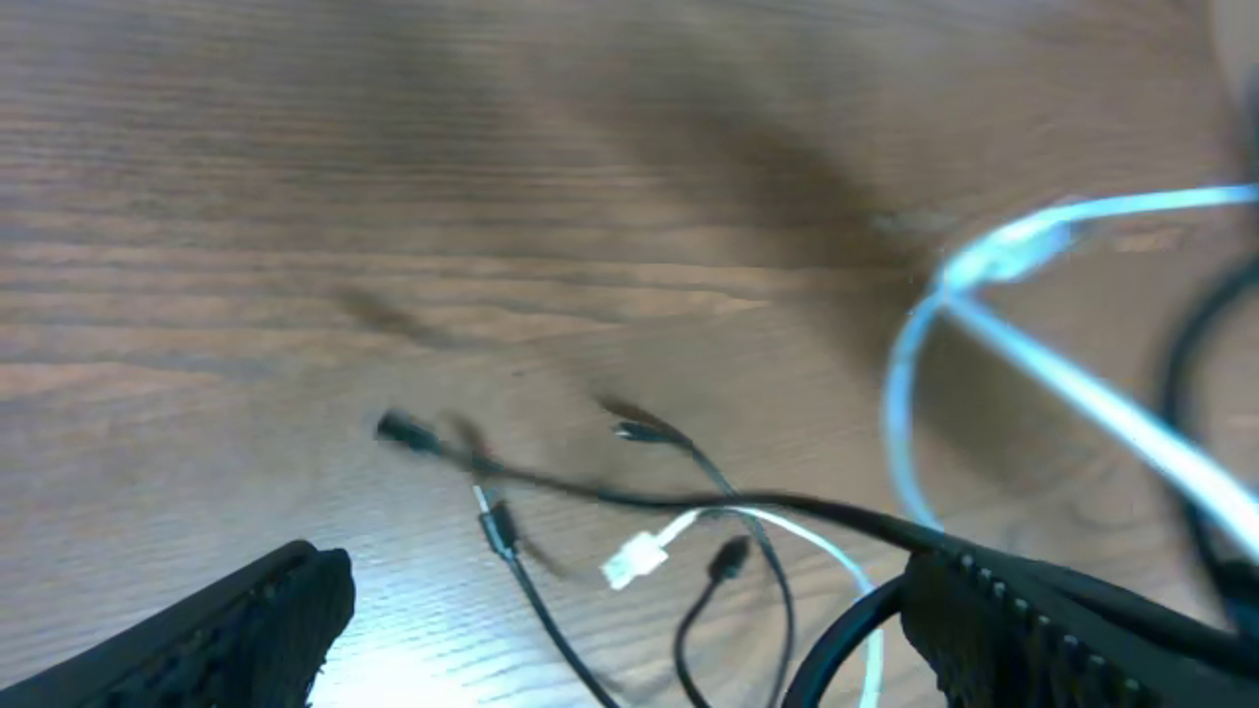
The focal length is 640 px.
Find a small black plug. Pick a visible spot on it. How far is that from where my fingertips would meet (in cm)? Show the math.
Where the fingertips would meet: at (627, 580), depth: about 9.5 cm
Small black plug: at (728, 561), depth: about 35.8 cm
Forward = object depth - fingertip depth = 35.8 - 9.5 = 26.3 cm
Right of the fingertips: about 5.4 cm
Down from the fingertips: about 8.2 cm
Total distance = sqrt(forward^2 + right^2 + down^2) = sqrt(26.3^2 + 5.4^2 + 8.2^2) = 28.1 cm
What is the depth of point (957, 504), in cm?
43.5
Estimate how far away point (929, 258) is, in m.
0.45
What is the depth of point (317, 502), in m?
0.28
